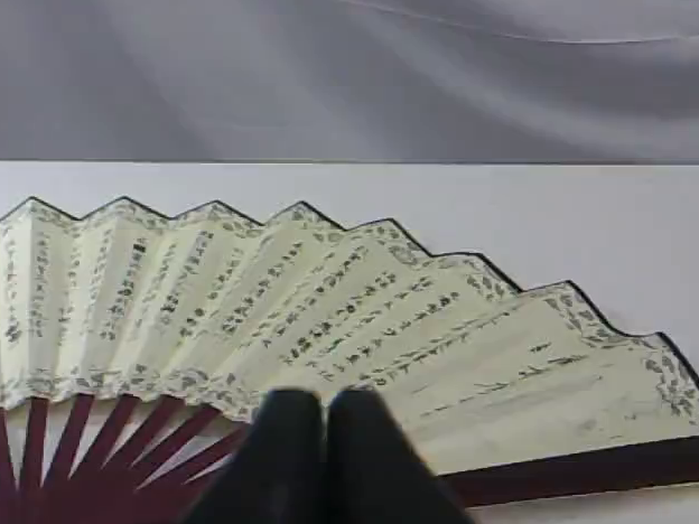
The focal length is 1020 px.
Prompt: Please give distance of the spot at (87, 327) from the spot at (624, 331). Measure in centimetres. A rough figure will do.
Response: My estimate is 27 centimeters.

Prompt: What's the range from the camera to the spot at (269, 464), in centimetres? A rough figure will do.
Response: The depth is 10 centimeters.

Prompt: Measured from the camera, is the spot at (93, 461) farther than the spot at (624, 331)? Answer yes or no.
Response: no

